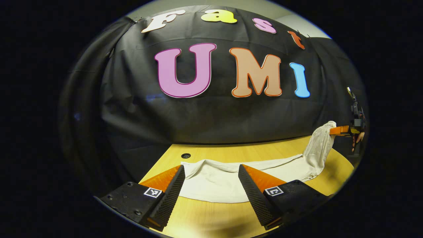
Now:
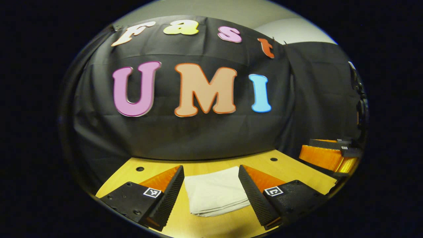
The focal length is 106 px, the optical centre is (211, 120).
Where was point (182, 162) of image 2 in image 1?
[230, 145]
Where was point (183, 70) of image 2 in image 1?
[237, 54]
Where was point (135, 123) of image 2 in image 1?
[186, 105]
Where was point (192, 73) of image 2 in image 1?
[245, 57]
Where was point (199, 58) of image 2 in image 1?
[247, 44]
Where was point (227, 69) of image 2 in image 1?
[272, 56]
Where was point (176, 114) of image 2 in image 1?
[233, 95]
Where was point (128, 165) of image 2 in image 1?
[170, 152]
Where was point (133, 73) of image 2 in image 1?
[182, 55]
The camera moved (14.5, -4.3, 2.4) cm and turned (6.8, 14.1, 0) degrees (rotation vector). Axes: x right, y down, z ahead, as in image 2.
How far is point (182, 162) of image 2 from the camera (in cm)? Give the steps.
Match in image 1: (230, 145)
Lens distortion: too large to triangulate
Depth by eye ~ 58.8 cm
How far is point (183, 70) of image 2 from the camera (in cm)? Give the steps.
Match in image 1: (237, 54)
Lens distortion: too large to triangulate
Depth by eye ~ 45.0 cm
